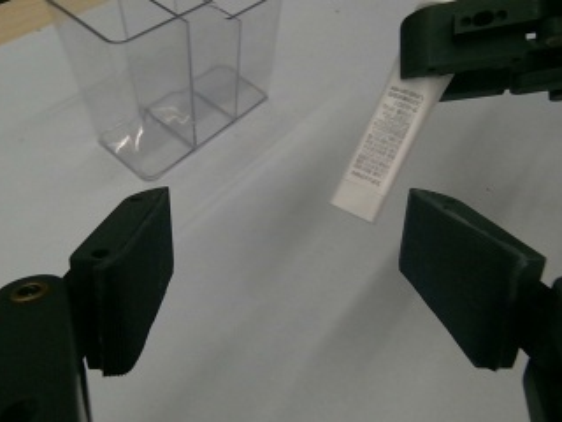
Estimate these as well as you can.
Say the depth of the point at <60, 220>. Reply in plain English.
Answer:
Close to 8.9 inches.
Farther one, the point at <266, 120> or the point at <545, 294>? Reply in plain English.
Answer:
The point at <266, 120> is more distant.
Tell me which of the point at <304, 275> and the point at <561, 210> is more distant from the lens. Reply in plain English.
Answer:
It's the point at <561, 210>.
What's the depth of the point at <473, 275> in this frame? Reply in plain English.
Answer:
Maybe 3.3 inches.
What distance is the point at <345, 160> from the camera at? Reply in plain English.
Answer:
Roughly 11.1 inches.
